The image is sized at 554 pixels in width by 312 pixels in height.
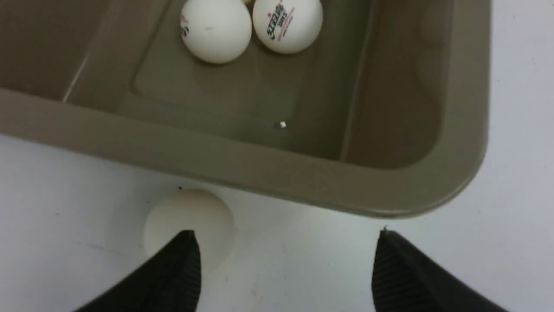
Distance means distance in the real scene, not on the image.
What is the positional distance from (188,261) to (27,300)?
12.7 cm

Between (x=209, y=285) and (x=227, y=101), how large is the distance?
0.100 metres

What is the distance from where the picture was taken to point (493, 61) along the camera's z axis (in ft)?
0.772

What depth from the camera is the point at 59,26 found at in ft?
0.737

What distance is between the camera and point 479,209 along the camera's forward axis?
19.6cm

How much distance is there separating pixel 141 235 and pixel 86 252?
2.6 cm

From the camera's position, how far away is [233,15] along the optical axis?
0.205m

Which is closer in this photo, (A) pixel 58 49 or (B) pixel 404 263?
(B) pixel 404 263

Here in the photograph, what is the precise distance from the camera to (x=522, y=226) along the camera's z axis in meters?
0.193

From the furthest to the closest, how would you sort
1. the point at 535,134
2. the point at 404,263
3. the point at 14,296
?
the point at 535,134, the point at 14,296, the point at 404,263

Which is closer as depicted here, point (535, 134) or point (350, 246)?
point (350, 246)

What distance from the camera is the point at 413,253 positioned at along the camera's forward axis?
99 millimetres

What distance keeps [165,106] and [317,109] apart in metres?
0.085

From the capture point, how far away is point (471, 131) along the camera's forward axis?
0.110 meters

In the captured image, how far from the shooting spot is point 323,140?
0.212m

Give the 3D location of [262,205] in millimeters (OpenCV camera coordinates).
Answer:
(-8, 22, 198)

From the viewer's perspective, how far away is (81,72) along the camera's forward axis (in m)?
0.229

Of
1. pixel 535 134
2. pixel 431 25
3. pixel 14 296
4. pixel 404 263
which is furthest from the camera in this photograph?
pixel 535 134

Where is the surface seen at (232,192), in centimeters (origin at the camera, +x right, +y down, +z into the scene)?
(-2.4, 1.6, 20.1)

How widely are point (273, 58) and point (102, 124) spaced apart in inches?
5.53

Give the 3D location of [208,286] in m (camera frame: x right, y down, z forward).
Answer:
(-0.033, 0.058, 0.181)

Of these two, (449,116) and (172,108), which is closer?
(449,116)
